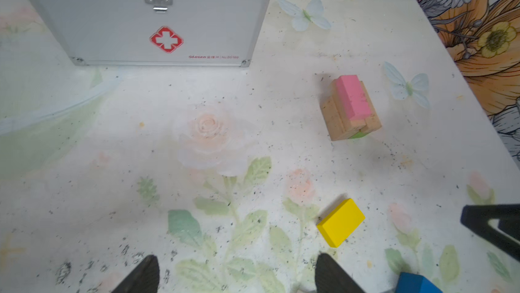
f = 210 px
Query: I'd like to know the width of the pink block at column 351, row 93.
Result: I'd put it at 1.3 inches.
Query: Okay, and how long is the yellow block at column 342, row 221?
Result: 2.5 inches.
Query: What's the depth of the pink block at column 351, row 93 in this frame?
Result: Approximately 11.3 inches.
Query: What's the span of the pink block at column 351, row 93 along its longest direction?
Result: Approximately 2.5 inches.
